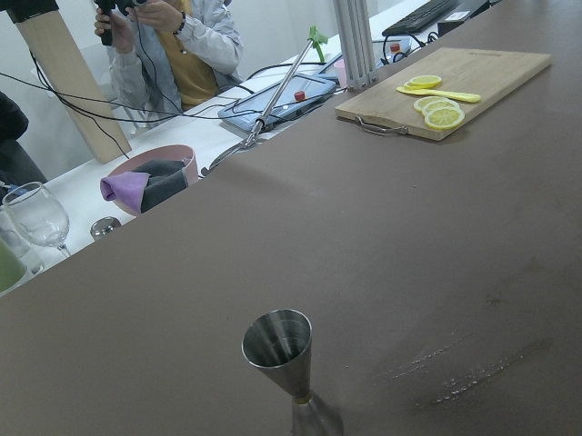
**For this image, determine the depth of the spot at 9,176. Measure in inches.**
53.3 inches

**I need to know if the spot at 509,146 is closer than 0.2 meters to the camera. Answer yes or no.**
no

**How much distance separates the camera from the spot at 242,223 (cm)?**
59.8 centimeters

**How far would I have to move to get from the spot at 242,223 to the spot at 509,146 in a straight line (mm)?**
389 millimeters

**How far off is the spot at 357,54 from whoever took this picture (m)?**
0.848 meters

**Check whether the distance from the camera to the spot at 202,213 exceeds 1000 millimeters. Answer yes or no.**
no

